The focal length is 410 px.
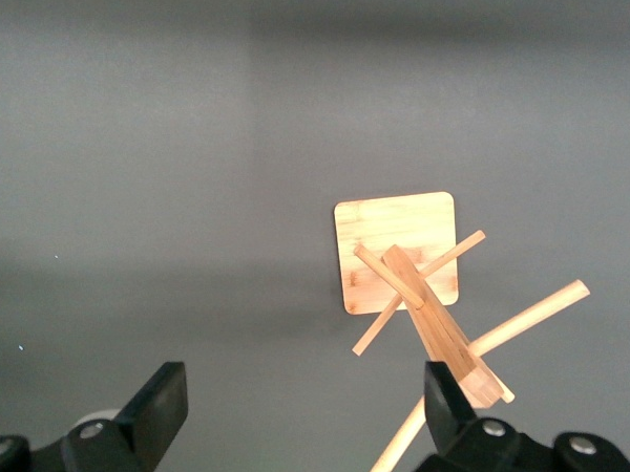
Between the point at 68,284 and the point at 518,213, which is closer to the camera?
the point at 518,213

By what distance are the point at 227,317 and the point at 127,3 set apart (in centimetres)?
44.2

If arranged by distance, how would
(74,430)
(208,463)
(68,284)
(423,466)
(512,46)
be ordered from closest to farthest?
(423,466) < (74,430) < (512,46) < (68,284) < (208,463)

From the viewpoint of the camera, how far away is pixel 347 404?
61.6cm

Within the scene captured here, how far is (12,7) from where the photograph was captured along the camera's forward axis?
0.531 meters

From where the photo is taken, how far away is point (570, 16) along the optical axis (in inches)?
20.00

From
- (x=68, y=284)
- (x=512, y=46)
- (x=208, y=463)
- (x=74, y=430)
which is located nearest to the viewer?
(x=74, y=430)

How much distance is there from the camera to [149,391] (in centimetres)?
12.8

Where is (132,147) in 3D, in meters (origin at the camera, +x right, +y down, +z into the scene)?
(-0.249, -0.121, 0.557)

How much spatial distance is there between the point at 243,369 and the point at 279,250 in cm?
19.3

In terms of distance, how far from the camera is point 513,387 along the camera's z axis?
0.603 meters

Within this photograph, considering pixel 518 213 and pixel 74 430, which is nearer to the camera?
pixel 74 430

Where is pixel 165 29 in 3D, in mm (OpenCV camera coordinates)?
(-196, -270, 529)

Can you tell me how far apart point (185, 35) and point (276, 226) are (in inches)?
10.94

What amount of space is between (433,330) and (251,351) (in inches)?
14.54

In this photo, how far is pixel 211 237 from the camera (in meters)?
0.576

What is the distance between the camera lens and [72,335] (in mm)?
610

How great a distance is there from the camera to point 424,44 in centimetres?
52.1

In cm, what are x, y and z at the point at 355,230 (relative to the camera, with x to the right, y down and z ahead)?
(5.5, -0.8, 55.6)

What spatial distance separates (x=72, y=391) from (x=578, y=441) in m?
0.712

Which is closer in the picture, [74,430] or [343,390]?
[74,430]

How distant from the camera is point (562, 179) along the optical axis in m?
0.545

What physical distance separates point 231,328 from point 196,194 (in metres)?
0.201
